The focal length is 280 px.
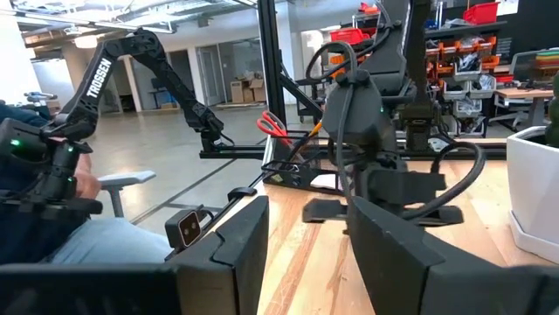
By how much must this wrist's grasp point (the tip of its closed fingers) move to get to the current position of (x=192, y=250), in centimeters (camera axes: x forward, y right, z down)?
(-4.4, -3.1, 0.3)

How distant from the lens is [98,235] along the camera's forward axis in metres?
0.56

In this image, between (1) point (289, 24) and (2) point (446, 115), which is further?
(1) point (289, 24)

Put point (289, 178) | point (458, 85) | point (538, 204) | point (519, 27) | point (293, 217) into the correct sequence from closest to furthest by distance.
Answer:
point (538, 204) < point (293, 217) < point (289, 178) < point (458, 85) < point (519, 27)

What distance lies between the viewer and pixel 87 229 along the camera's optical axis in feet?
1.88

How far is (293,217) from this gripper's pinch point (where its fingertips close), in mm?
397

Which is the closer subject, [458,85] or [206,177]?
[458,85]

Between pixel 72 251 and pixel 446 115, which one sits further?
pixel 446 115

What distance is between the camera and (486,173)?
576mm

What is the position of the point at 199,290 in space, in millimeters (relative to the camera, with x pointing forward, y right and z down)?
(43, -12, 20)

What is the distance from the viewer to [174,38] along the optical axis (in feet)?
16.41

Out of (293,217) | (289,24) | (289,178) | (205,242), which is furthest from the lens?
(289,24)

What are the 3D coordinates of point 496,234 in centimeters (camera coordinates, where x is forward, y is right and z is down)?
(38.9, 30.0, 10.6)

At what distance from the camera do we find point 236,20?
4.77 m

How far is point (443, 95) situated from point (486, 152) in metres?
1.66

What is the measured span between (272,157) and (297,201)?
203 mm

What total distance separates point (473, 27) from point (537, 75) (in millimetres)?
756

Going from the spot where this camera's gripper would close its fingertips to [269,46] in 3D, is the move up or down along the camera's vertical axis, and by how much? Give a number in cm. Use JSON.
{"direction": "up", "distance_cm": 30.2}

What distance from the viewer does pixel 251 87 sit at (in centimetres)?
521.0

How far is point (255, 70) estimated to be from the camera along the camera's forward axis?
5132mm

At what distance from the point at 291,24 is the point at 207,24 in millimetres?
1472

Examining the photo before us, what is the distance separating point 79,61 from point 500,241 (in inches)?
236.83

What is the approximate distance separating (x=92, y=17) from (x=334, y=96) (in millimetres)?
5644

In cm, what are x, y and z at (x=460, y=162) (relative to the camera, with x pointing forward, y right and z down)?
(64.6, 41.5, 0.9)

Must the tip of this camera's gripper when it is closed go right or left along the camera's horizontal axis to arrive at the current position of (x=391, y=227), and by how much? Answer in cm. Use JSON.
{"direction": "right", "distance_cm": 1.9}

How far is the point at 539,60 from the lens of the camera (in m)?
2.15

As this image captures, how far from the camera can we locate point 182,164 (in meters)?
3.69
